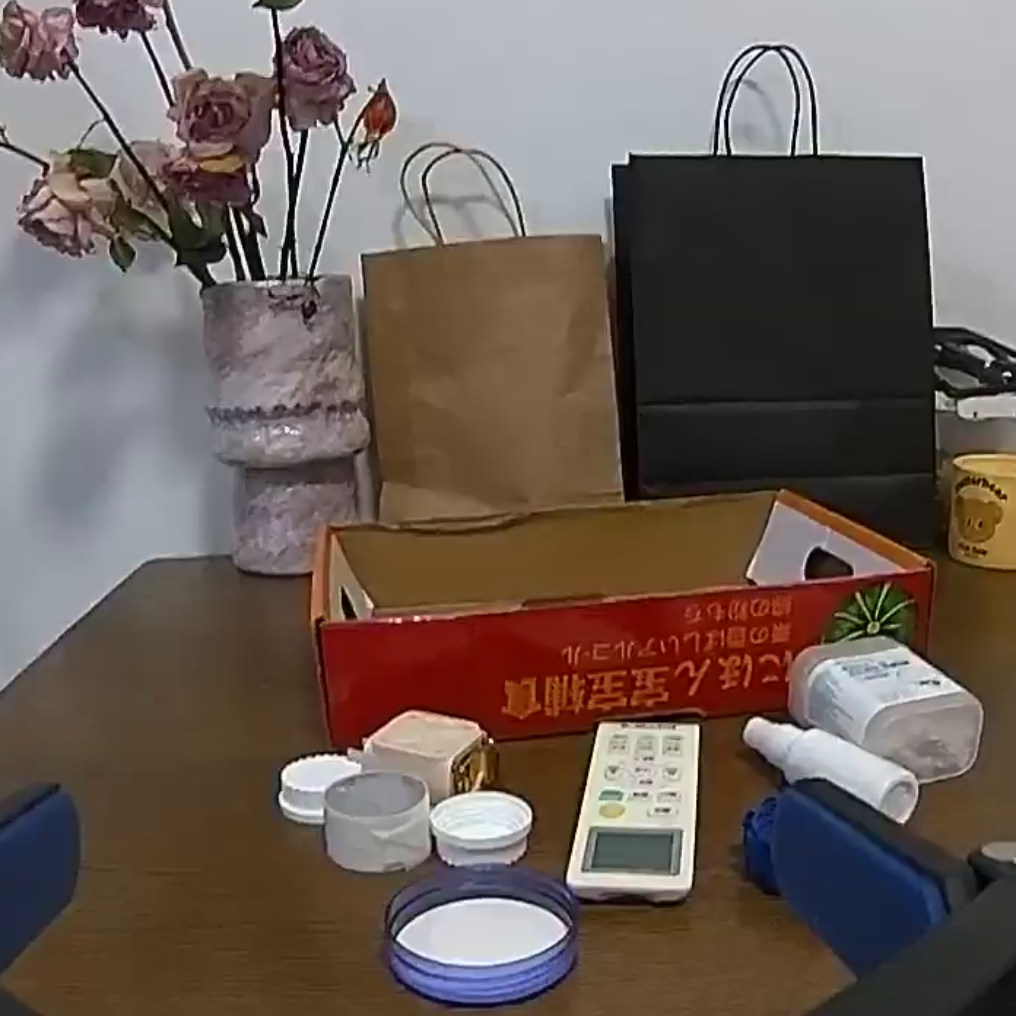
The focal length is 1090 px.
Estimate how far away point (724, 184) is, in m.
0.826
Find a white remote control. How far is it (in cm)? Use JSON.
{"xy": [634, 841], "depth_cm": 40.9}
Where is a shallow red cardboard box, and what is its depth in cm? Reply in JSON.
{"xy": [609, 610], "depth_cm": 53.3}
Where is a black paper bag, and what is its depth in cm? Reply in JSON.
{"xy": [771, 282], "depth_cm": 83.4}
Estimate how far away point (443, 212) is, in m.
0.942
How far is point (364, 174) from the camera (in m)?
0.940
